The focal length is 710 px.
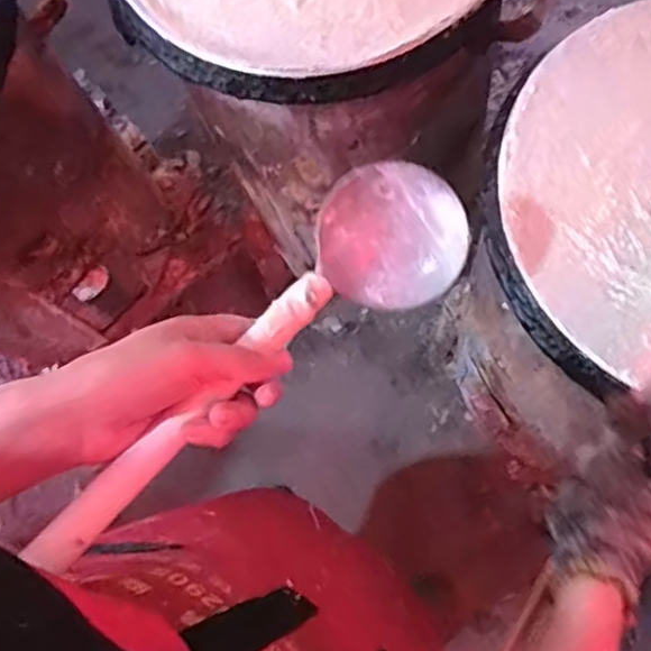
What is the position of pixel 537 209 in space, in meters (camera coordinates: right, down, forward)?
(0.168, -0.091, 0.550)

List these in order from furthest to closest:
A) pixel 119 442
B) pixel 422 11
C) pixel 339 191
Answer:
1. pixel 422 11
2. pixel 339 191
3. pixel 119 442

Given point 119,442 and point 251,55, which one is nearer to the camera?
point 119,442

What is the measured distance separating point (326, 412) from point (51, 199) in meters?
0.691

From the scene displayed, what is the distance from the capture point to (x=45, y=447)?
13.71 inches

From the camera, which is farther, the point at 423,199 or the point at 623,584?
the point at 423,199

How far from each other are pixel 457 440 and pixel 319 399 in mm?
268

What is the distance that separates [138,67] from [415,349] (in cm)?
76.4

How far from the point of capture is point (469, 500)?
1.325m

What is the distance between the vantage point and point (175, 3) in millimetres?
639

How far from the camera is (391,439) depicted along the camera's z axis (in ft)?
4.336

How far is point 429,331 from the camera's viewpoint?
1.280 metres

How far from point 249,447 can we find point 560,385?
819mm

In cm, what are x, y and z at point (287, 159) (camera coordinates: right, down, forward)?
(-3.6, -17.1, 75.1)

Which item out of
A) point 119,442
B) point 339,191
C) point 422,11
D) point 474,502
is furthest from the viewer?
point 474,502

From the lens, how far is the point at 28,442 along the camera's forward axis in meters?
0.344

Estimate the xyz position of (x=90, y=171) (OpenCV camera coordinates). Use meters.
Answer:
(-0.257, -0.171, 0.832)

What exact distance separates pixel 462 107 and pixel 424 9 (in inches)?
7.35

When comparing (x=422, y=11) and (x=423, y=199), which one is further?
(x=422, y=11)

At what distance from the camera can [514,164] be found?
1.867 feet

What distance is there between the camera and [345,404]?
4.376 ft

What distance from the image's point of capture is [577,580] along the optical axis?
0.388 m

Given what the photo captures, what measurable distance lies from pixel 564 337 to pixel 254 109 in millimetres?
359
